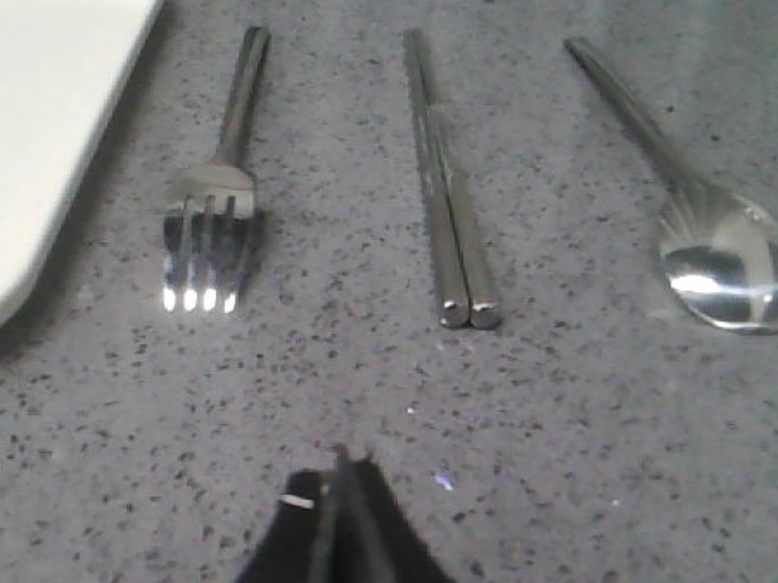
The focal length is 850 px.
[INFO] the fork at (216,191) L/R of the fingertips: left
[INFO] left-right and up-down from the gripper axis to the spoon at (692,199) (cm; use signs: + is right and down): [+10.6, -0.9]
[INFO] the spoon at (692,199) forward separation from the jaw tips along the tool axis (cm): 15.3
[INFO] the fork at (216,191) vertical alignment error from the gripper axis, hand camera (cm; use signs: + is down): -1.9
